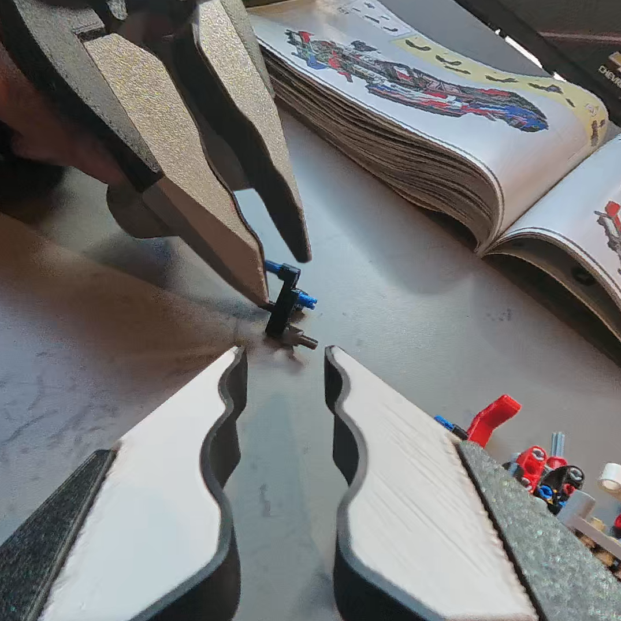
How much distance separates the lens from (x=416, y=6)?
52.1cm

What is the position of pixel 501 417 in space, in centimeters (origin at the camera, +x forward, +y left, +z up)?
(19.8, -8.1, -4.9)

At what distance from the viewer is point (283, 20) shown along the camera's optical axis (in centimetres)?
38.5

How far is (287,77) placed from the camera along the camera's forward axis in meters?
0.326

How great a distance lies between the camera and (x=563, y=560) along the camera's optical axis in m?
0.067

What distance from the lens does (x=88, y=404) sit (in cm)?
16.8

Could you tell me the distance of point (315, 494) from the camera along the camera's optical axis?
0.169m

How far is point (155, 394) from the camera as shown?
179 millimetres

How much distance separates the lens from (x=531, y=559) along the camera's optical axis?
0.067m

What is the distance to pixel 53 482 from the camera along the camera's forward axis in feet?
0.480
